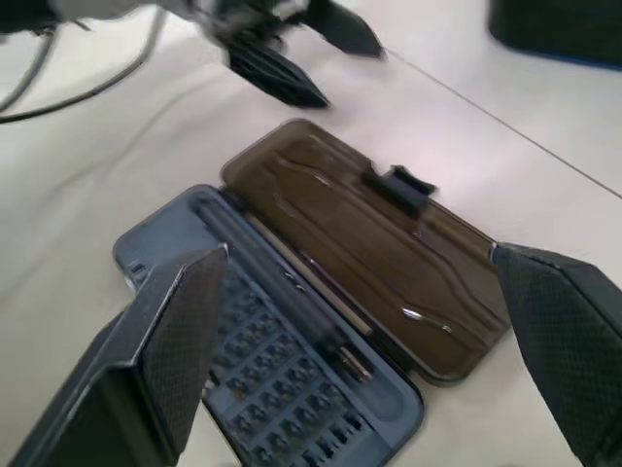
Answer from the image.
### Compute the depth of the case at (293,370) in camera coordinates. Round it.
19 cm

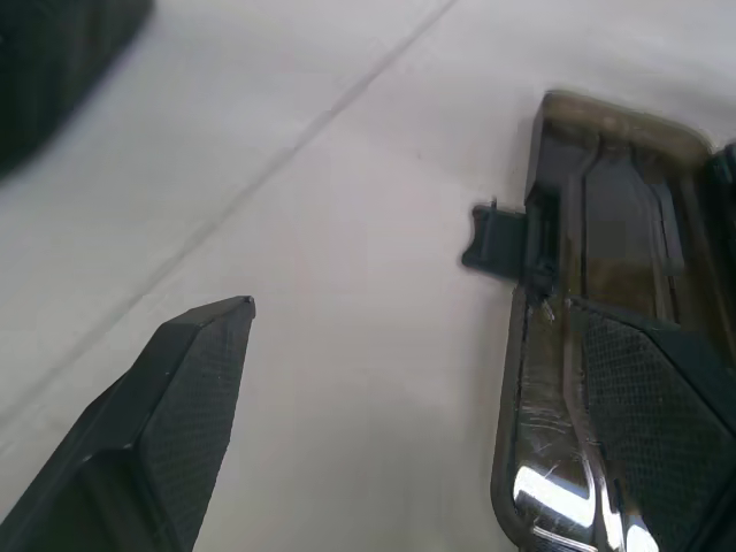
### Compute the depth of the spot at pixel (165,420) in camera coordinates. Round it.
6 cm

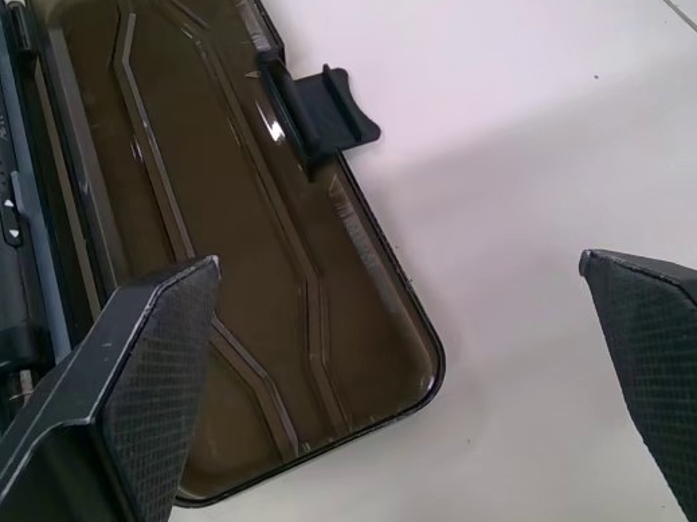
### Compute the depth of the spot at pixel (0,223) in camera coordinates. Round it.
15 cm

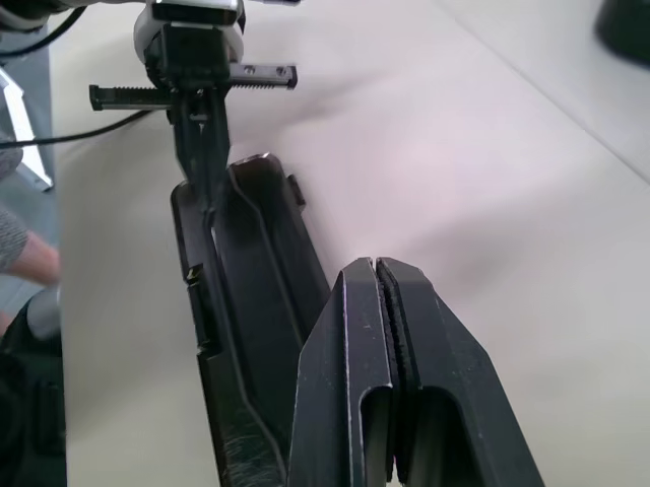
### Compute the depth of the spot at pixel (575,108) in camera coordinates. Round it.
31 cm

